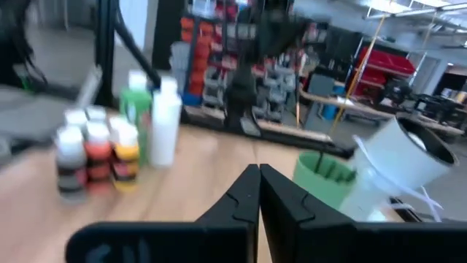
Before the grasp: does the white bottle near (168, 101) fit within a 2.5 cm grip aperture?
No
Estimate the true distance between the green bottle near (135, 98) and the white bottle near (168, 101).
5.2 cm
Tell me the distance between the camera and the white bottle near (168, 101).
40.4 cm
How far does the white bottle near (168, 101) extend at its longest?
16.6 cm
